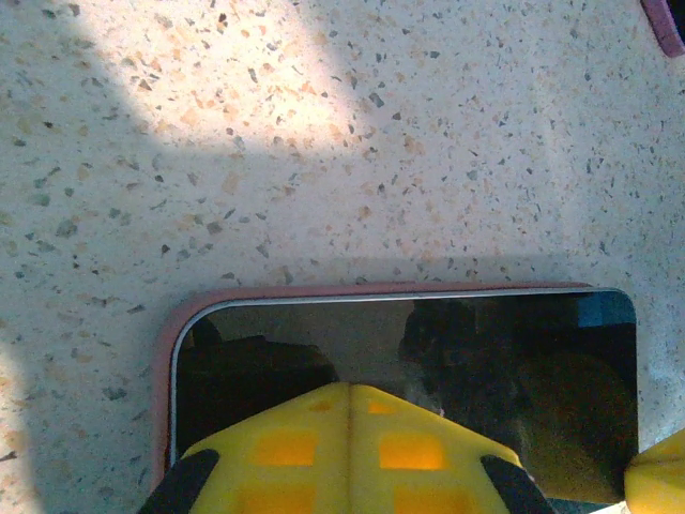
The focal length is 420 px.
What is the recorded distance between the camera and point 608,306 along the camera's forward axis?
0.133 m

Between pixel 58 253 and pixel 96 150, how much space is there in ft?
0.074

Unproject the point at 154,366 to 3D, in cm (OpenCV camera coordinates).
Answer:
(-4.0, 2.3, 8.8)

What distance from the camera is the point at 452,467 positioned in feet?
0.199

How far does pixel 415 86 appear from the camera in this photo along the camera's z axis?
125mm

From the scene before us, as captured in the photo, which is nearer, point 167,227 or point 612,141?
point 167,227

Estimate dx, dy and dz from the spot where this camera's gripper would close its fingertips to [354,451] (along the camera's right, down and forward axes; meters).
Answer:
(0.001, -0.004, -0.029)

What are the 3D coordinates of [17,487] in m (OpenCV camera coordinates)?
(-0.062, 0.044, 0.078)

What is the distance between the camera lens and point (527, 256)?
145 millimetres

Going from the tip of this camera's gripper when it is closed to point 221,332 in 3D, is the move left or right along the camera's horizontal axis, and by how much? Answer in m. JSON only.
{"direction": "left", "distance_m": 0.026}

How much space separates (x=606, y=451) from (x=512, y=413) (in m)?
0.045

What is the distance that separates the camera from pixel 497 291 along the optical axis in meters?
0.115

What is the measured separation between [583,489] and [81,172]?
167 mm

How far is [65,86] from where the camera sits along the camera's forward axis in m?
0.084

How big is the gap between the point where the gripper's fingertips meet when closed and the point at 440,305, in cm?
3.5

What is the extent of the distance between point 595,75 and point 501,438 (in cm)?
14.6

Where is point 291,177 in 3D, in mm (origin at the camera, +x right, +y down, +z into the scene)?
(-13, -20, 106)

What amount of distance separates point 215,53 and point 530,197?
111mm

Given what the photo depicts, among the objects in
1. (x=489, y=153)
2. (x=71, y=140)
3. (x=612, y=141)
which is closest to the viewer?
(x=71, y=140)

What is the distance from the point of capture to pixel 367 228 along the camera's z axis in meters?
0.116

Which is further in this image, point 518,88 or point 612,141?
point 612,141

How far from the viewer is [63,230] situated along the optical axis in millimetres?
83

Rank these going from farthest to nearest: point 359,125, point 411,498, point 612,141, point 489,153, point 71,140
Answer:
point 612,141
point 489,153
point 359,125
point 71,140
point 411,498

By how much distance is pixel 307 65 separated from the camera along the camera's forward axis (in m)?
0.109

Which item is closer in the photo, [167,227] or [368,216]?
[167,227]

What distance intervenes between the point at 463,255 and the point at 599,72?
10.7 centimetres

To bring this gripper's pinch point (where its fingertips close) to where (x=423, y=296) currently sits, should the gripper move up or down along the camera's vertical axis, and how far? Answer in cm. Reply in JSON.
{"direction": "up", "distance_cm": 2.4}
